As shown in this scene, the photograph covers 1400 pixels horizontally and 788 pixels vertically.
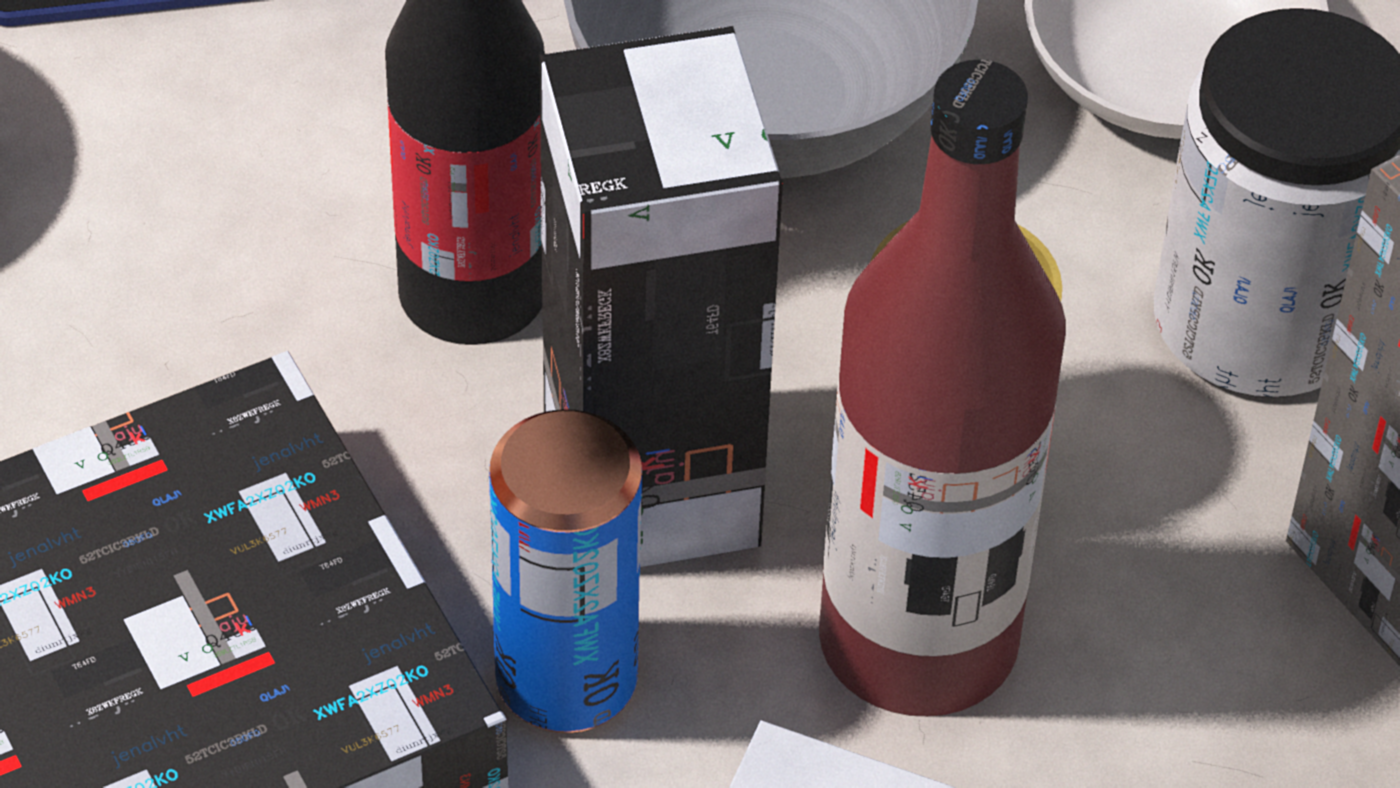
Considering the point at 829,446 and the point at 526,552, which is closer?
the point at 526,552

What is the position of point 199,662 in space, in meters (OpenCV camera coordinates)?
(-0.179, 0.096, 1.457)

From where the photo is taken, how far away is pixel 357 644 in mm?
1463

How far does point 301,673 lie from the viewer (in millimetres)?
1455

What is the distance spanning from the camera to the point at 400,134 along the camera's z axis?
153.8 centimetres

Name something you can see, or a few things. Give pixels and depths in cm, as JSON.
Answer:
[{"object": "jar", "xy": [1273, 196], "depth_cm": 151.4}, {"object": "can", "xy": [565, 568], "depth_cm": 141.9}]

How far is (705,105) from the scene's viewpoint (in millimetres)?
1414

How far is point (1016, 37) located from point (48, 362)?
0.432 meters

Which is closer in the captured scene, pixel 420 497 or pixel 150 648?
pixel 150 648

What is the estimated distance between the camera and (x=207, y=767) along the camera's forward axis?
143.0cm

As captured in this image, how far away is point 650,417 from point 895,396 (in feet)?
0.447

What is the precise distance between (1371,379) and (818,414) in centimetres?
24.1

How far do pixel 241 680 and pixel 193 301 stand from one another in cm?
22.8

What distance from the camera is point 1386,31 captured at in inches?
68.31

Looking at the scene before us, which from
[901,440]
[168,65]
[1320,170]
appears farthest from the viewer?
[168,65]

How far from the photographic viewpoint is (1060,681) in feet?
5.003

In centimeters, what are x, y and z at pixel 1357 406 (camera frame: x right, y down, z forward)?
(23.8, 0.5, 147.5)

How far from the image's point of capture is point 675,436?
1492 mm
